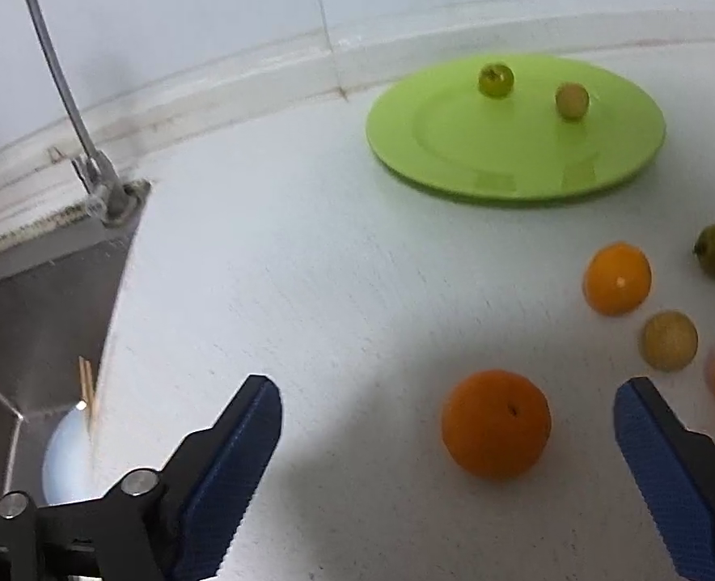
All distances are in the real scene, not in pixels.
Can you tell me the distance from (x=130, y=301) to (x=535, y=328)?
24.2cm

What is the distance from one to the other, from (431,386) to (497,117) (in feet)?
0.771

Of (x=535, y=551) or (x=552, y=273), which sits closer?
(x=535, y=551)

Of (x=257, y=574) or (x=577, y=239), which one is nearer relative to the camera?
(x=257, y=574)

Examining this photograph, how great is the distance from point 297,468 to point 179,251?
0.184 meters

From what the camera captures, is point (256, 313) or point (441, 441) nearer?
point (441, 441)

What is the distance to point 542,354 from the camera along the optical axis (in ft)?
0.690

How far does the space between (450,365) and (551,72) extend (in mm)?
296

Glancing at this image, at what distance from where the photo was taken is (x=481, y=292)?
243 millimetres

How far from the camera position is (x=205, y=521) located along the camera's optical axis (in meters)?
0.075

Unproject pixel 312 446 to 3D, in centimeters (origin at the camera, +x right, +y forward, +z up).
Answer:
(-2.1, 20.5, -6.6)

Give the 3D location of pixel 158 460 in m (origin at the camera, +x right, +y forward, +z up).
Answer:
(-0.096, 0.214, -0.080)

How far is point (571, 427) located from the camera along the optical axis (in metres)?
0.183

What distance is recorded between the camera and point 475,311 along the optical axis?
0.773ft

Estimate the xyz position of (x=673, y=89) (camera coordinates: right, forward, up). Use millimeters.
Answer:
(280, 355, 181)

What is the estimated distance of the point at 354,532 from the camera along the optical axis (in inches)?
6.90

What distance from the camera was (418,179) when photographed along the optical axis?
0.288 meters

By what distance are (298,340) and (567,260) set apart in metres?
0.146

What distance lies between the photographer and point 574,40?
1.394 ft

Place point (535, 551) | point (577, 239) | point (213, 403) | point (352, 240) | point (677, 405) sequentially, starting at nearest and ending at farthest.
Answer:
point (535, 551), point (677, 405), point (213, 403), point (577, 239), point (352, 240)

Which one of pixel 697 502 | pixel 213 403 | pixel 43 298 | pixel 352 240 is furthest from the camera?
pixel 43 298

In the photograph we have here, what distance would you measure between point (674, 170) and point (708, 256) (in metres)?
0.104

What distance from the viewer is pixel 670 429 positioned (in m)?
0.078
